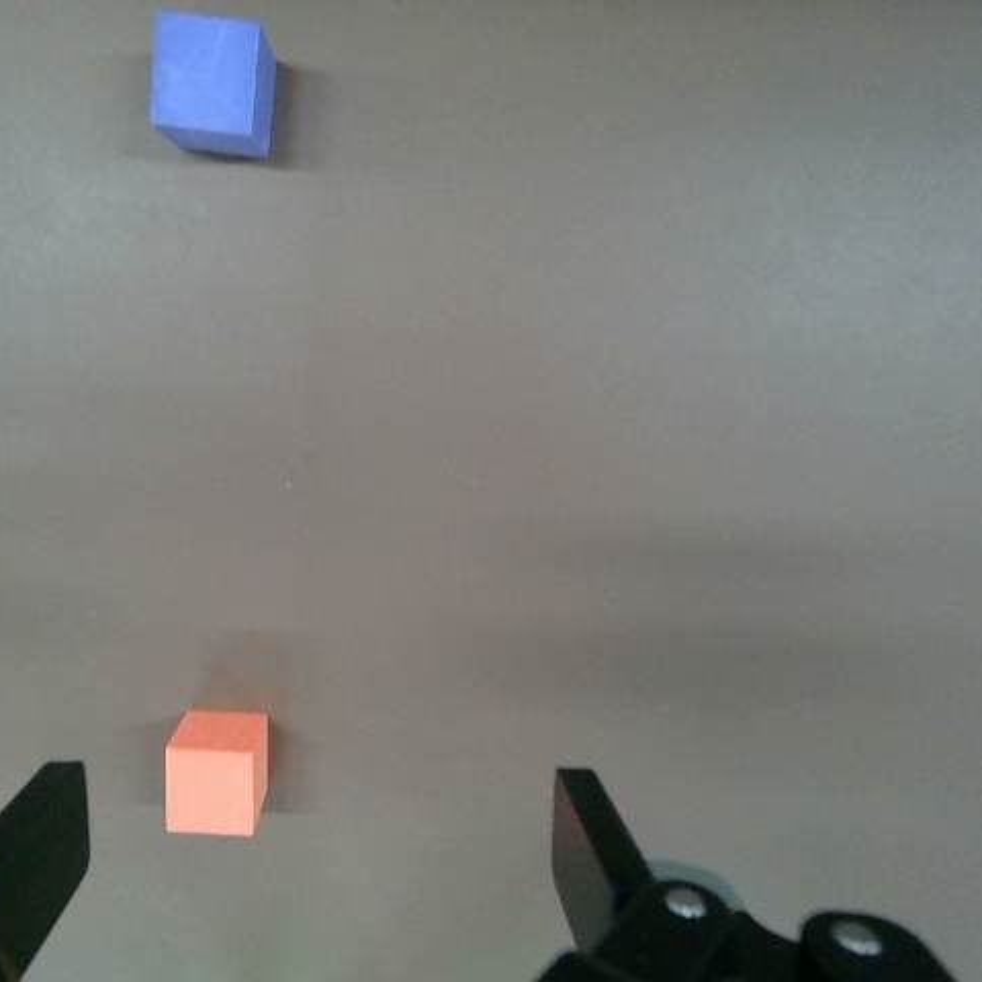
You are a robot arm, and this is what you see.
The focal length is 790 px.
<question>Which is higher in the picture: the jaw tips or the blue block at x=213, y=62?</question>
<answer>The blue block at x=213, y=62.</answer>
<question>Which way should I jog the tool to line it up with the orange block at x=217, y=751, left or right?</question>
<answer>Left.</answer>
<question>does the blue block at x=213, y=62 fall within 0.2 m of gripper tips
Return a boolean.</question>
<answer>False</answer>
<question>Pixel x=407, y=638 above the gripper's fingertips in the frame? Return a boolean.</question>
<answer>True.</answer>
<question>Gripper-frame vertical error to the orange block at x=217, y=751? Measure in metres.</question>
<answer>Down: 0.16 m.</answer>
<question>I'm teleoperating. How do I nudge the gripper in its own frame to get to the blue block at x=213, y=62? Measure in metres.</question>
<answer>Left: 0.08 m / up: 0.27 m / forward: 0.31 m.</answer>
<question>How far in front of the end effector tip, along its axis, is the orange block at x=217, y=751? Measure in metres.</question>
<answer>About 0.35 m.</answer>
